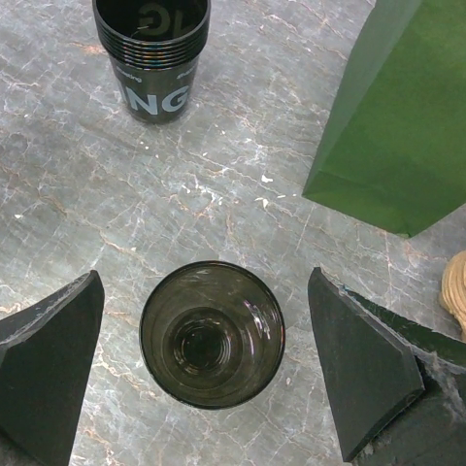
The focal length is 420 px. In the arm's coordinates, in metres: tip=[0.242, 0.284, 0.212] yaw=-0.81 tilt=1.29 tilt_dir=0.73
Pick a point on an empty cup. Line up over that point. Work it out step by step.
Empty cup: pixel (212, 333)
Where the gripper would land: (183, 354)
Offset right in the image ≈ 0.023 m
Offset up in the image ≈ 0.017 m
Image right, in the arm's axes = (cos(yaw), sin(yaw)) = (cos(-0.81), sin(-0.81)) = (0.689, -0.724)
Image up, in the arm's axes = (-sin(yaw), cos(yaw)) = (0.724, 0.689)
Move = offset right × image right + offset up × image up = 0.023 × (0.689, -0.724) + 0.017 × (0.724, 0.689) = (0.028, -0.005) m
New position = tip + move = (0.242, 0.284) + (0.028, -0.005) = (0.270, 0.279) m
Length of the move = √(0.028² + (-0.005)²) = 0.028 m
Lined up to begin with (within 0.02 m)? 0.028 ≥ 0.02, so no
